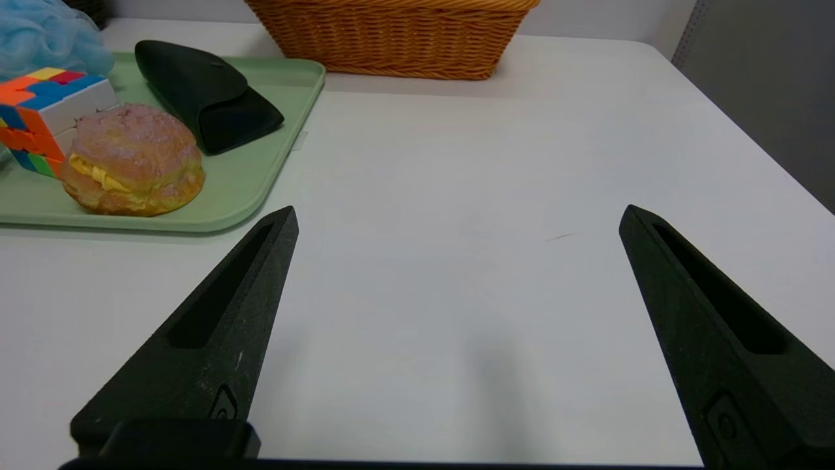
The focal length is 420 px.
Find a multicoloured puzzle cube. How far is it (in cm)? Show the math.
Pixel: (56, 95)
Edges: (11, 151), (77, 72)
Size in pixels = sqrt((77 - 11)^2 + (151 - 72)^2) = 103 px
Real size ≈ 6.9 cm
Depth = focal length * real size / size in pixels = 420 * 6.9 / 103 = 28.1 cm
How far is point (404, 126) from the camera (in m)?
0.371
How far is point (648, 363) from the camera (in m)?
0.204
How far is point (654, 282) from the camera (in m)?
0.098
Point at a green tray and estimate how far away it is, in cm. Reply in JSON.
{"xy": [288, 79], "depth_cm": 43.0}
